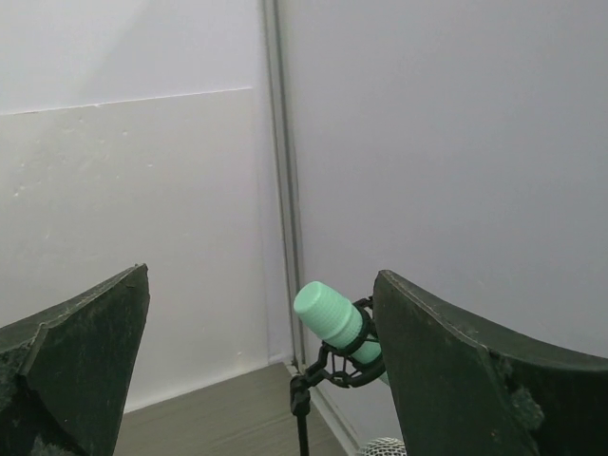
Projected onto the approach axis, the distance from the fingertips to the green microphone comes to 8 cm.
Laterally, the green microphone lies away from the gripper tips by 6 cm right.
